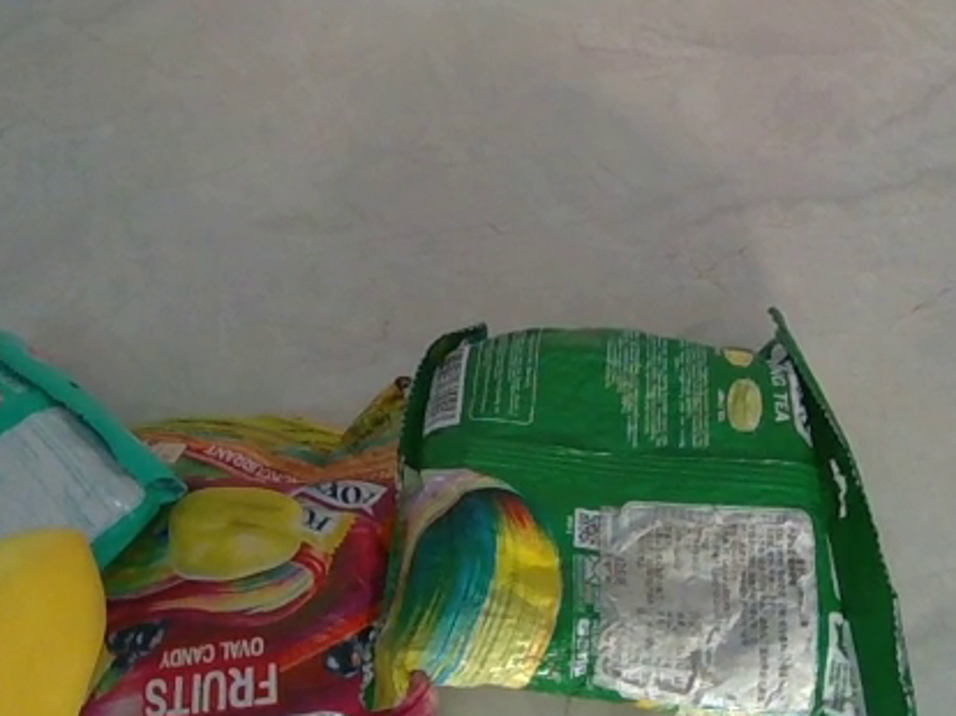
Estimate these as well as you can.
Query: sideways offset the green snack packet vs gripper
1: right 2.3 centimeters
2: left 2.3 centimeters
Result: 1
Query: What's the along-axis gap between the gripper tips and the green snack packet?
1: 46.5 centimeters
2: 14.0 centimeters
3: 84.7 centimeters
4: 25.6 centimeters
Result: 2
